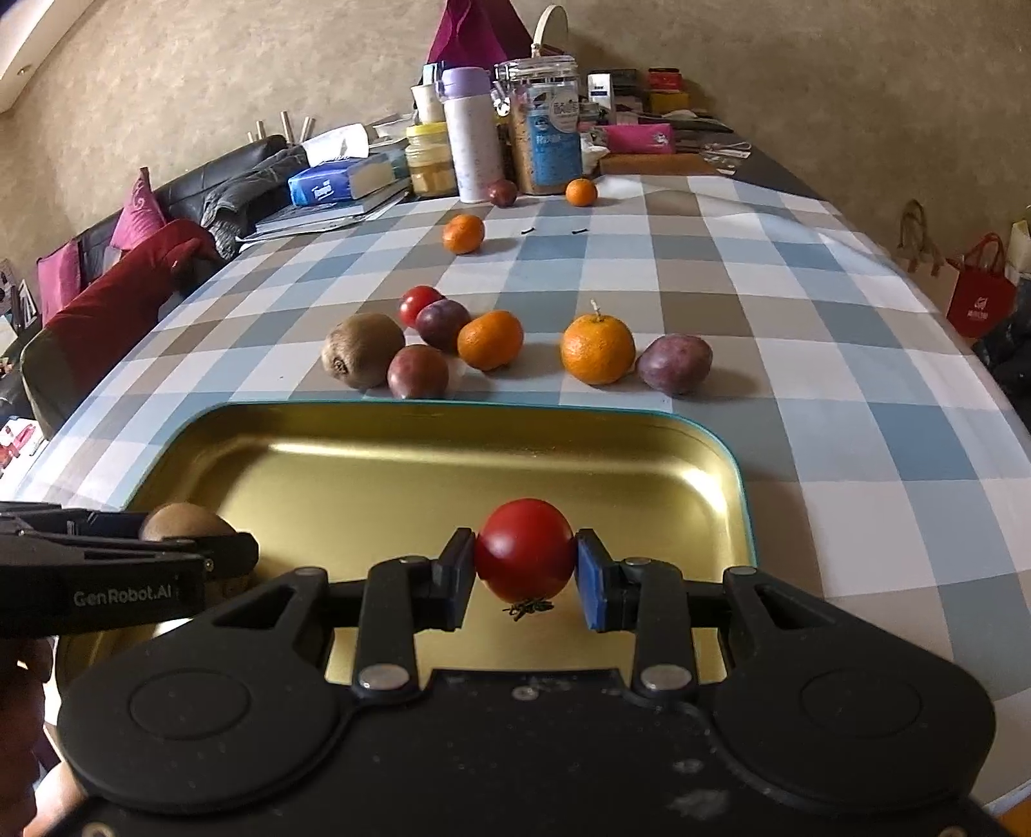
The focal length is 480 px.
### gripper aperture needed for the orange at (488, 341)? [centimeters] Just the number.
4.0

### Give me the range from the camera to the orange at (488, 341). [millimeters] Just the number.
278

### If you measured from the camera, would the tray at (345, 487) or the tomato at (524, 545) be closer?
tomato

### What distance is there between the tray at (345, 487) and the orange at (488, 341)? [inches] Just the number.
4.6

